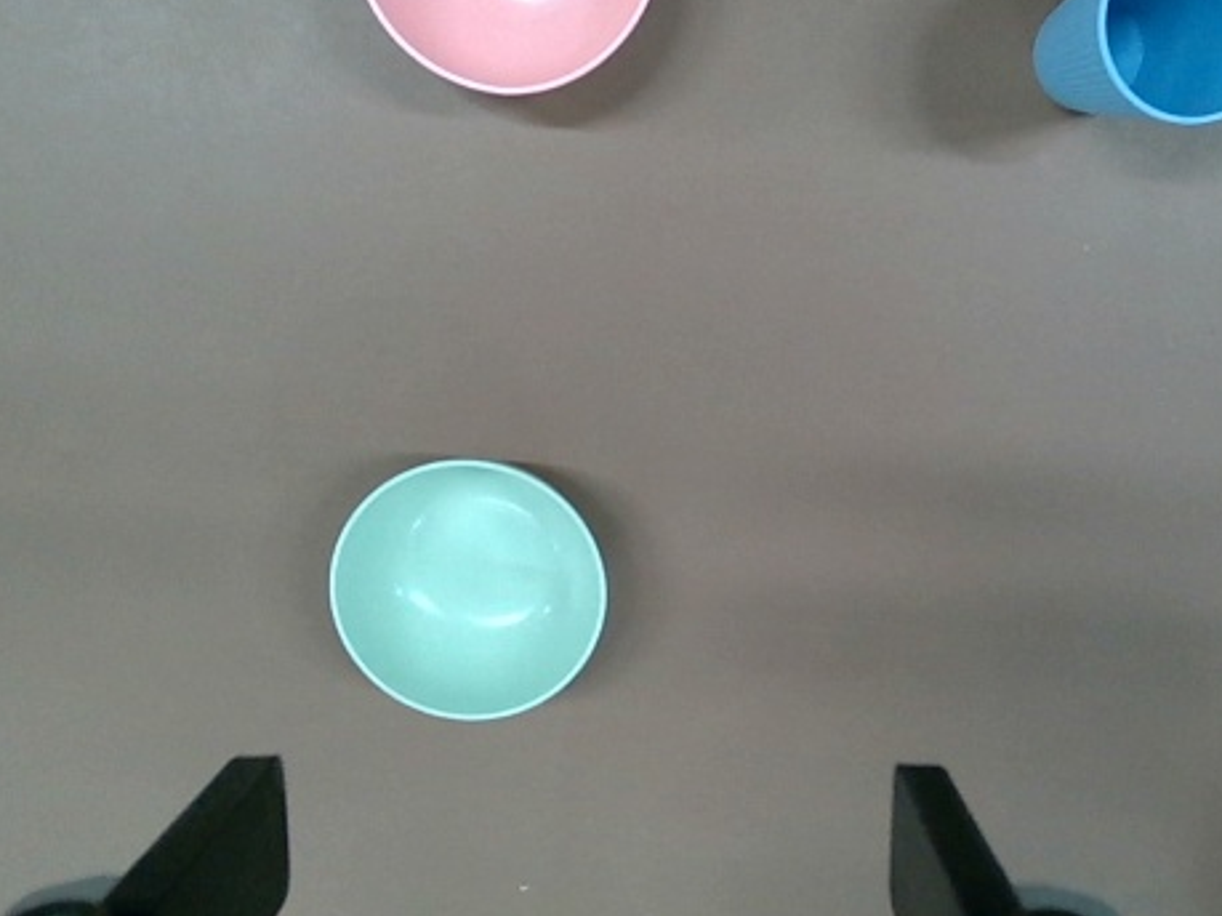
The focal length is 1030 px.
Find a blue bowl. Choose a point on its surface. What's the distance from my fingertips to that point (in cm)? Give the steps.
Where the fingertips would meet: pixel (599, 786), depth: about 16.4 cm
Blue bowl: pixel (467, 579), depth: about 54.5 cm
Forward = object depth - fingertip depth = 54.5 - 16.4 = 38.1 cm
Right of the fingertips: about -9.5 cm
Down from the fingertips: about 2.9 cm
Distance = sqrt(forward^2 + right^2 + down^2) = sqrt(38.1^2 + (-9.5)^2 + 2.9^2) = 39.4 cm
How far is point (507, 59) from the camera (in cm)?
48.8
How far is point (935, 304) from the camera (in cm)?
52.9
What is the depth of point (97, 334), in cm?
52.0
